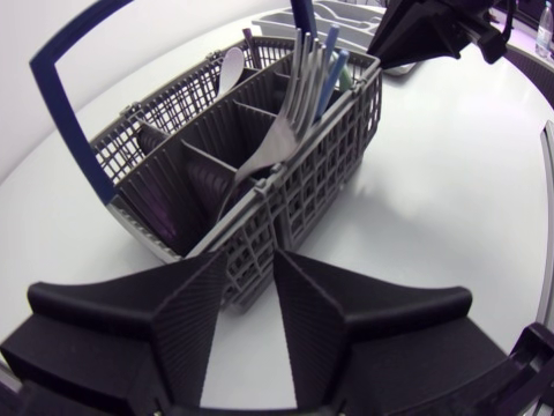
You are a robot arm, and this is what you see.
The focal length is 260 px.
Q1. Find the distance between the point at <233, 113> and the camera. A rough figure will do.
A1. Depth: 18 centimeters.

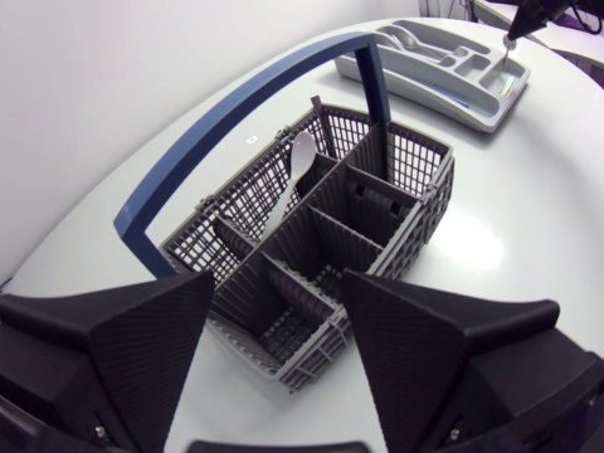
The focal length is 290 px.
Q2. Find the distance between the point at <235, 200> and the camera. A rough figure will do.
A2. Depth: 25 centimeters.

